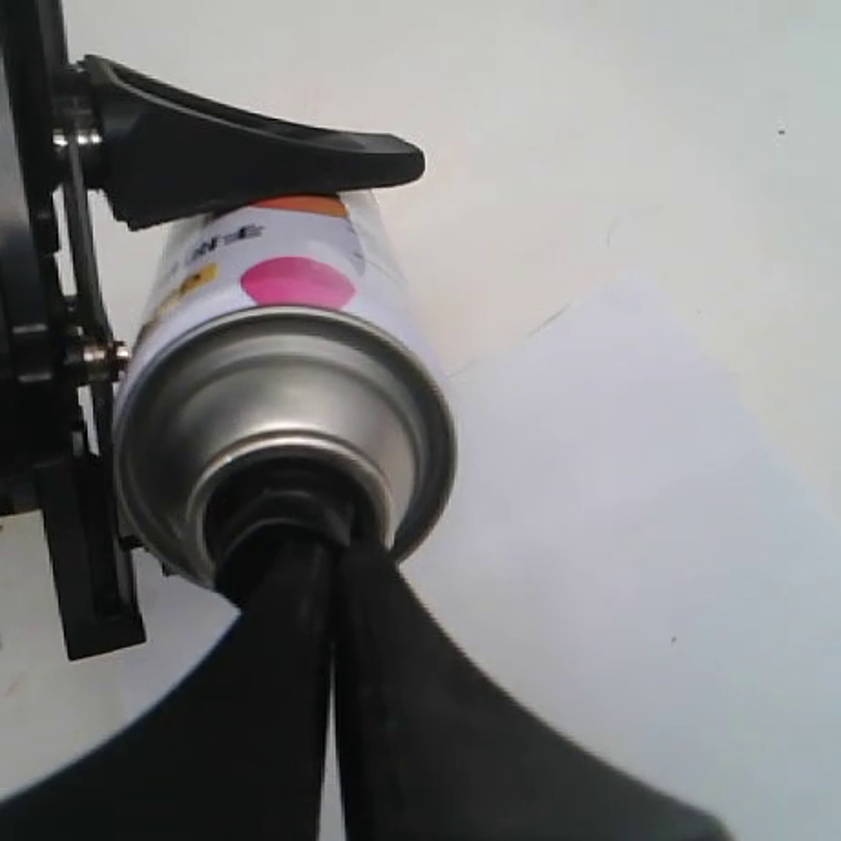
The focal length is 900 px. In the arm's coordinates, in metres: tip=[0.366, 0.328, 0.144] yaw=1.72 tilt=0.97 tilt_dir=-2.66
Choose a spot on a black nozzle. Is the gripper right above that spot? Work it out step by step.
Black nozzle: at (263, 489)
Going straight down, the gripper lands at: (553, 803)
Error right in the picture ≈ -0.008 m
Error up in the picture ≈ 0.022 m
Picture right, in the arm's axes = (cos(yaw), sin(yaw)) = (cos(1.72), sin(1.72)) = (-0.149, 0.989)
Picture up, in the arm's axes = (-sin(yaw), cos(yaw)) = (-0.989, -0.149)
Move = error right × picture right + error up × picture up = -0.008 × (-0.149, 0.989) + 0.022 × (-0.989, -0.149) = (-0.021, -0.011) m
Goal = tip + move = (0.366, 0.328) + (-0.021, -0.011) = (0.345, 0.317) m
Distance to move = √((-0.021)² + (-0.011)²) = 0.024 m
Lined up (within 0.02 m)? 0.024 ≥ 0.02, so no
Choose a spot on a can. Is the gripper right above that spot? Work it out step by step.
Can: at (287, 391)
Going straight down, the gripper lands at: (553, 803)
Error right in the picture ≈ -0.005 m
Error up in the picture ≈ 0.038 m
Picture right, in the arm's axes = (cos(yaw), sin(yaw)) = (cos(1.72), sin(1.72)) = (-0.149, 0.989)
Picture up, in the arm's axes = (-sin(yaw), cos(yaw)) = (-0.989, -0.149)
Move = error right × picture right + error up × picture up = -0.005 × (-0.149, 0.989) + 0.038 × (-0.989, -0.149) = (-0.037, -0.011) m
Goal = tip + move = (0.366, 0.328) + (-0.037, -0.011) = (0.329, 0.317) m
Distance to move = √((-0.037)² + (-0.011)²) = 0.039 m
Lined up (within 0.02 m)? 0.039 ≥ 0.02, so no
